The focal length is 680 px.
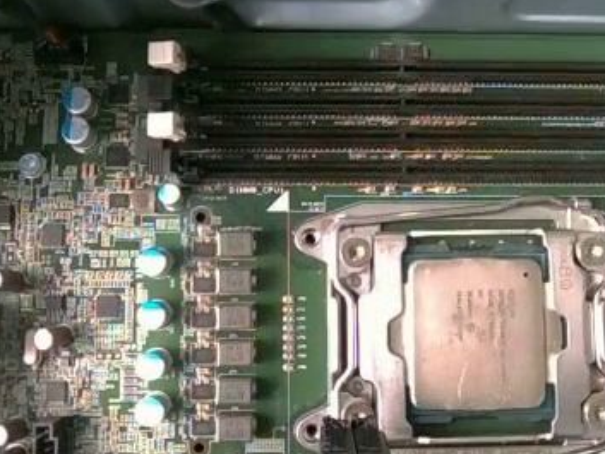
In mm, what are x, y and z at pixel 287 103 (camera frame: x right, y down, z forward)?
(-4, -37, 202)

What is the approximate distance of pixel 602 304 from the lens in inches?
7.71

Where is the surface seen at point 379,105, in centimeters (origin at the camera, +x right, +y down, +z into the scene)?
(2.3, -3.6, 20.2)

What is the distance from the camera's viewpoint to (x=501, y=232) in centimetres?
19.7

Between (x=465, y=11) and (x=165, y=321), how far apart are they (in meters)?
0.125

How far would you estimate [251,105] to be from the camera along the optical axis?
20.2 centimetres

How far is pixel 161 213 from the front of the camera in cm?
20.3

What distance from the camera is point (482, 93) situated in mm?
204

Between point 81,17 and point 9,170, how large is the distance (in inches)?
1.98

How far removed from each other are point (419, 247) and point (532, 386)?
51mm

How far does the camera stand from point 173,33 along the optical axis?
0.685 feet

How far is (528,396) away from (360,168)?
0.266 ft

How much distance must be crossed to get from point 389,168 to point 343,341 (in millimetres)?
53

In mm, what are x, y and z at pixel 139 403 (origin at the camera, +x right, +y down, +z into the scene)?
(-45, 49, 191)

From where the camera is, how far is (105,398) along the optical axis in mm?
198

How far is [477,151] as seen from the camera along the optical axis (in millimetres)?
204

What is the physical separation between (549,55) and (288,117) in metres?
0.083

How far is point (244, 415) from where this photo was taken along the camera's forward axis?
7.56 inches
